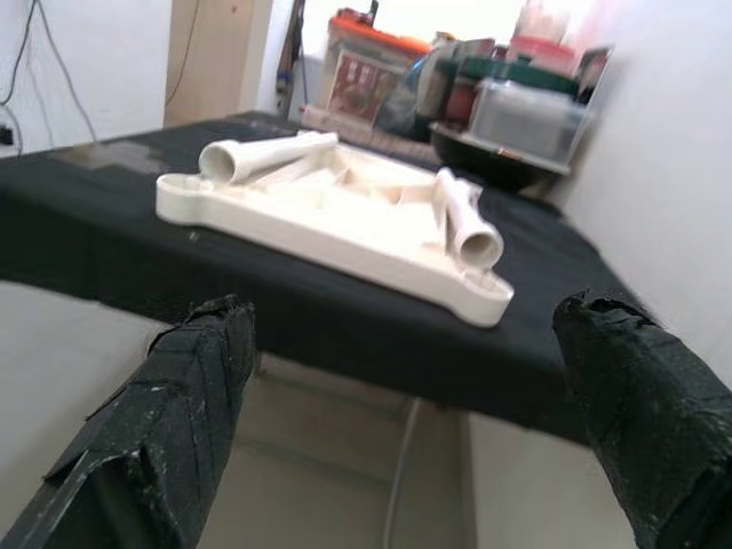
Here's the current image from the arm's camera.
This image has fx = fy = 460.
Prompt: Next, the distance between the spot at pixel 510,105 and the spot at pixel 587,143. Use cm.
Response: 21.5cm

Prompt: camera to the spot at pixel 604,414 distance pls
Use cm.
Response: 8.3cm

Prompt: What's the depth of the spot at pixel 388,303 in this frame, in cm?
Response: 47.4cm

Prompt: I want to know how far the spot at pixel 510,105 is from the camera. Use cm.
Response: 116.1cm

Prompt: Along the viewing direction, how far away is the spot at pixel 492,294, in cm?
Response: 48.0cm

